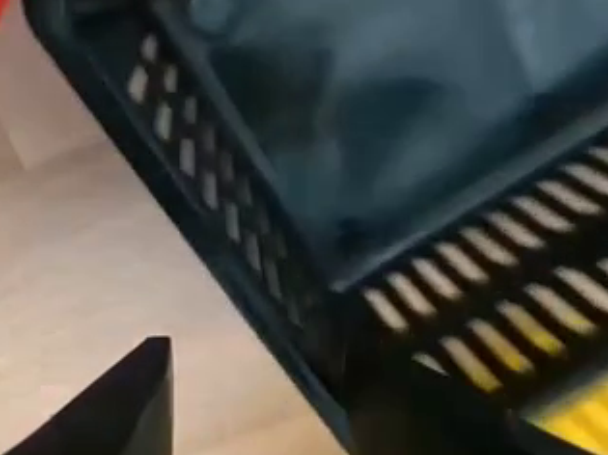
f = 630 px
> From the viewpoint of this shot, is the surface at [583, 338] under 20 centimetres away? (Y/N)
Y
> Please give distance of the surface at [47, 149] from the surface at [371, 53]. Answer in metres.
0.073 metres
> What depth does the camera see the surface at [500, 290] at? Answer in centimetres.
14.8 centimetres
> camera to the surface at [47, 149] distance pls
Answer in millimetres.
123 millimetres
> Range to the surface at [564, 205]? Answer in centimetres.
15.8 centimetres
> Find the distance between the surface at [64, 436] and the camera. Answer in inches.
2.6 inches
